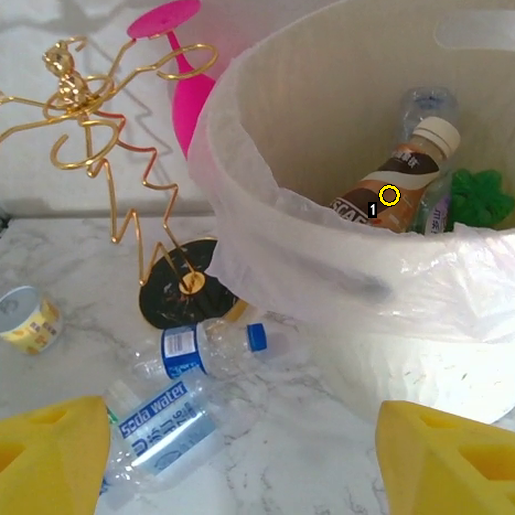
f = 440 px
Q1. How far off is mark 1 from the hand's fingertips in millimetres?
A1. Close to 248mm.

